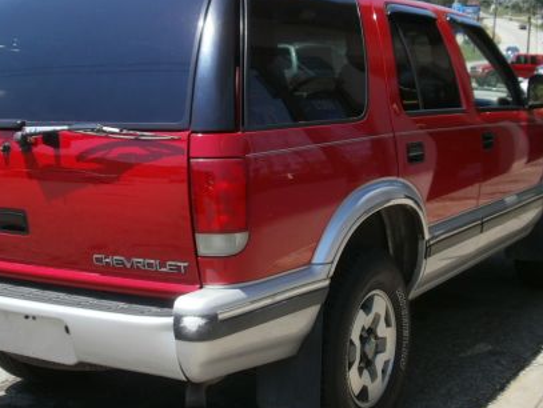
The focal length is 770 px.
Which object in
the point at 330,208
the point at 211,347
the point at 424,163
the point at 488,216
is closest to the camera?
the point at 211,347

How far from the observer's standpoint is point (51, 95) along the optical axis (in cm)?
289

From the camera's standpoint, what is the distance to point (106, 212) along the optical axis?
271 cm

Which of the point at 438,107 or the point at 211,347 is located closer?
the point at 211,347

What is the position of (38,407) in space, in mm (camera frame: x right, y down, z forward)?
(-1115, 969, 3746)

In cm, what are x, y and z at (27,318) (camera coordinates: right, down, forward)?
(-87, 41, 278)

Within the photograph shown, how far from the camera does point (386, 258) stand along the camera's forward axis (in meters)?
3.29

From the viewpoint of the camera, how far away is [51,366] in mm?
3100

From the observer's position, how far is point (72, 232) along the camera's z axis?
9.19ft

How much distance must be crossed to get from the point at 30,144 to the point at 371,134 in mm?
1383

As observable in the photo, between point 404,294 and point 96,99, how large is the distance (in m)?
1.62

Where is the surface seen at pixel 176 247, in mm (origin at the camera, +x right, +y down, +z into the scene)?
(-318, 145, 2609)

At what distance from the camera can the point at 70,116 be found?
2820 millimetres

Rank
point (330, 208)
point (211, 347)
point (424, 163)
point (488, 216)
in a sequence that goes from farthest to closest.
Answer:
point (488, 216), point (424, 163), point (330, 208), point (211, 347)

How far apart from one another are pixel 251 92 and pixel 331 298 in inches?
34.7

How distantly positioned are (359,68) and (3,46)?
1496 millimetres

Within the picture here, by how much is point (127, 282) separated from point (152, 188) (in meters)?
0.36

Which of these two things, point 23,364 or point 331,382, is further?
point 23,364

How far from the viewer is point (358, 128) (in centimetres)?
320

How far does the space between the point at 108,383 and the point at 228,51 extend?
6.93 ft

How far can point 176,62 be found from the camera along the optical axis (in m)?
2.68

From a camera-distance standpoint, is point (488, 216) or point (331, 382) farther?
point (488, 216)

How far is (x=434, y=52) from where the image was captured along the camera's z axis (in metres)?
4.07
